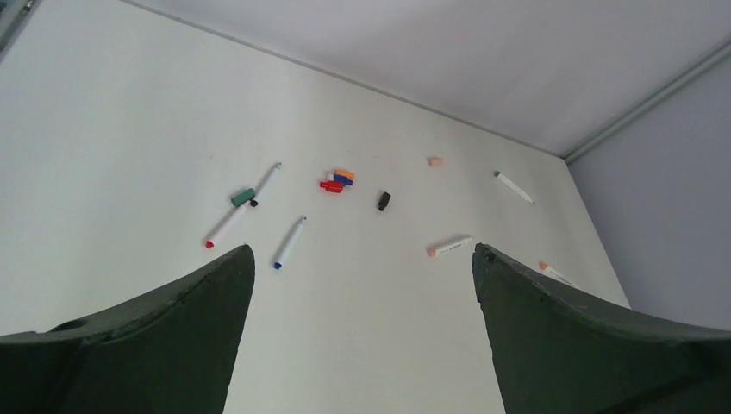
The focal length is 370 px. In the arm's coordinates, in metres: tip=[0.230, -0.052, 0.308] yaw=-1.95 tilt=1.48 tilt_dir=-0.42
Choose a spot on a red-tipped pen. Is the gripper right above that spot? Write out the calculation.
Red-tipped pen: pixel (226, 229)
Where the gripper would land: (231, 374)
Gap right in the picture ~ -0.039 m
Gap up in the picture ~ 0.159 m
Picture right, in the arm's axes = (cos(yaw), sin(yaw)) = (cos(-1.95), sin(-1.95)) = (-0.370, -0.929)
Picture up, in the arm's axes = (-sin(yaw), cos(yaw)) = (0.929, -0.370)
Move = gap right * picture right + gap up * picture up = -0.039 * (-0.370, -0.929) + 0.159 * (0.929, -0.370) = (0.162, -0.023) m
New position = tip + move = (0.230, -0.052) + (0.162, -0.023) = (0.392, -0.075) m
Length of the move = sqrt(0.162**2 + (-0.023)**2) = 0.164 m
Lined up (within 0.02 m)? 0.164 >= 0.02, so no
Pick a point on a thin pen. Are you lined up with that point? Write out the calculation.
Thin pen: pixel (269, 177)
Where the gripper would land: (231, 374)
Gap right in the picture ~ 0.000 m
Gap up in the picture ~ 0.253 m
Picture right, in the arm's axes = (cos(yaw), sin(yaw)) = (cos(-1.95), sin(-1.95)) = (-0.370, -0.929)
Picture up, in the arm's axes = (-sin(yaw), cos(yaw)) = (0.929, -0.370)
Move = gap right * picture right + gap up * picture up = 0.000 * (-0.370, -0.929) + 0.253 * (0.929, -0.370) = (0.235, -0.094) m
New position = tip + move = (0.230, -0.052) + (0.235, -0.094) = (0.465, -0.146) m
Length of the move = sqrt(0.235**2 + (-0.094)**2) = 0.253 m
Lined up (within 0.02 m)? 0.253 >= 0.02, so no
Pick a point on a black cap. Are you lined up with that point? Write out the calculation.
Black cap: pixel (384, 201)
Where the gripper would land: (231, 374)
Gap right in the picture ~ 0.181 m
Gap up in the picture ~ 0.267 m
Picture right, in the arm's axes = (cos(yaw), sin(yaw)) = (cos(-1.95), sin(-1.95)) = (-0.370, -0.929)
Picture up, in the arm's axes = (-sin(yaw), cos(yaw)) = (0.929, -0.370)
Move = gap right * picture right + gap up * picture up = 0.181 * (-0.370, -0.929) + 0.267 * (0.929, -0.370) = (0.181, -0.267) m
New position = tip + move = (0.230, -0.052) + (0.181, -0.267) = (0.411, -0.319) m
Length of the move = sqrt(0.181**2 + (-0.267)**2) = 0.323 m
Lined up (within 0.02 m)? 0.323 >= 0.02, so no
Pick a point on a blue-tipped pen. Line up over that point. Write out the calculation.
Blue-tipped pen: pixel (289, 243)
Where the gripper would land: (231, 374)
Gap right in the picture ~ 0.041 m
Gap up in the picture ~ 0.159 m
Picture right, in the arm's axes = (cos(yaw), sin(yaw)) = (cos(-1.95), sin(-1.95)) = (-0.370, -0.929)
Picture up, in the arm's axes = (-sin(yaw), cos(yaw)) = (0.929, -0.370)
Move = gap right * picture right + gap up * picture up = 0.041 * (-0.370, -0.929) + 0.159 * (0.929, -0.370) = (0.133, -0.097) m
New position = tip + move = (0.230, -0.052) + (0.133, -0.097) = (0.363, -0.149) m
Length of the move = sqrt(0.133**2 + (-0.097)**2) = 0.165 m
Already lined up (within 0.02 m)? 0.165 >= 0.02, so no
